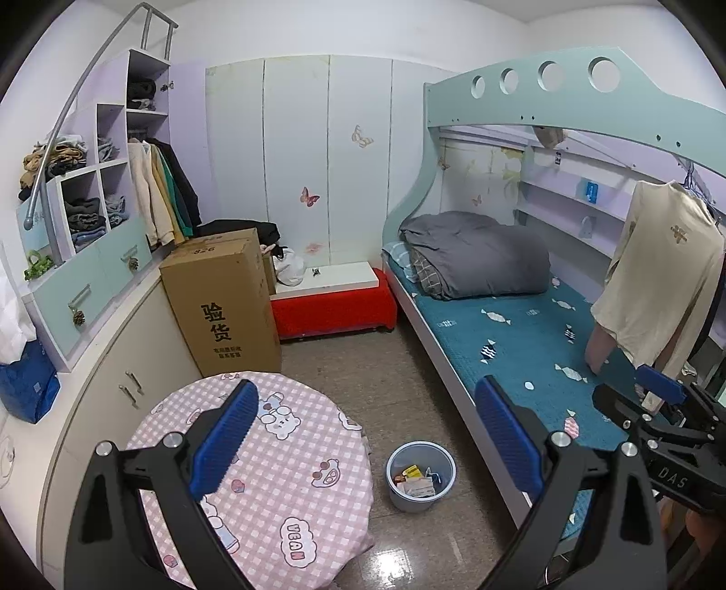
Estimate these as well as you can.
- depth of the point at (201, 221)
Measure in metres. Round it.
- It's about 1.49 m away.
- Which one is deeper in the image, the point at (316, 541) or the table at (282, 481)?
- It would be the table at (282, 481).
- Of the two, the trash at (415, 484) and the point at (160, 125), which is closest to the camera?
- The trash at (415, 484), it seems.
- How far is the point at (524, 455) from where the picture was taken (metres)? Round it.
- It's about 0.07 m away.
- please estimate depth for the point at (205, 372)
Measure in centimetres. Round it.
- It's roughly 133 cm from the lens.
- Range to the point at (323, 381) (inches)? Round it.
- Roughly 61 in.
